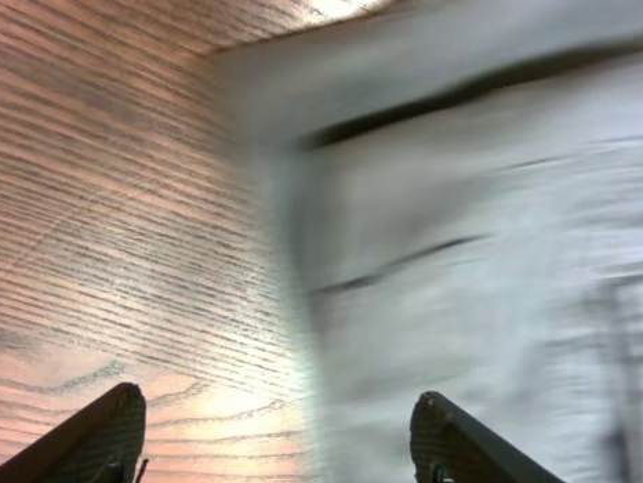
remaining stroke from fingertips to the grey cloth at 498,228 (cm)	6.5
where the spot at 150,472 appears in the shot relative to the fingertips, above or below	below
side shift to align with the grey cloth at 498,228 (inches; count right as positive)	2.8
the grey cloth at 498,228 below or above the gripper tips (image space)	above
